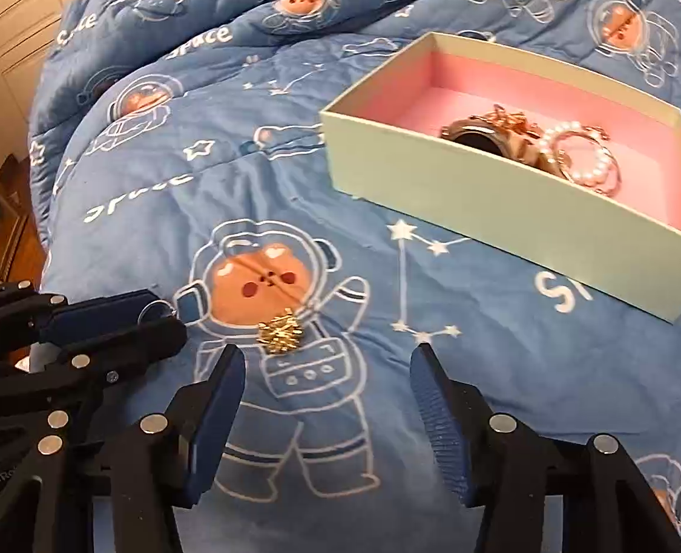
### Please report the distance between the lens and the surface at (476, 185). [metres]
About 0.146 metres

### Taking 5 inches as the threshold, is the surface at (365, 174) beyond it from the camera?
Yep

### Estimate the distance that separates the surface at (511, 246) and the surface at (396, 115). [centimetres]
About 12.5 centimetres

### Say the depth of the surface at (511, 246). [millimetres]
About 158 millimetres

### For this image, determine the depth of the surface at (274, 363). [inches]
About 5.4 inches

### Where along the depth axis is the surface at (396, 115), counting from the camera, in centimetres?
About 23.0 centimetres

